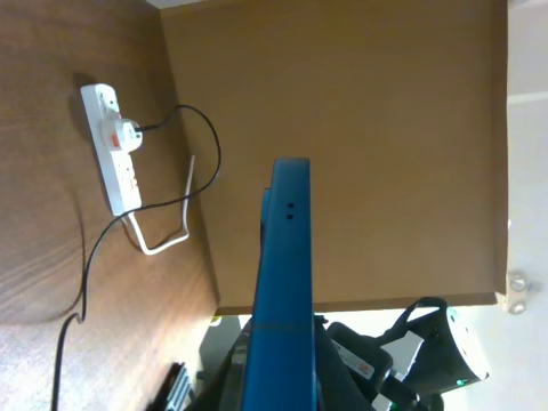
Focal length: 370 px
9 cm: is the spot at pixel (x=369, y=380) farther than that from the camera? yes
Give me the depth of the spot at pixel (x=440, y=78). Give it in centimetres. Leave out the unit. 84.5
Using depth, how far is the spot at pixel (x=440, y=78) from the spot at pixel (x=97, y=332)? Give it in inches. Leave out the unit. 33.7
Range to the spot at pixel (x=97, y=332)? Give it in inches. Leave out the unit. 21.3
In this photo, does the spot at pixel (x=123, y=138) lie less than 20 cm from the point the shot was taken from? no
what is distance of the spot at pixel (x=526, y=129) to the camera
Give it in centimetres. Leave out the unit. 186.1
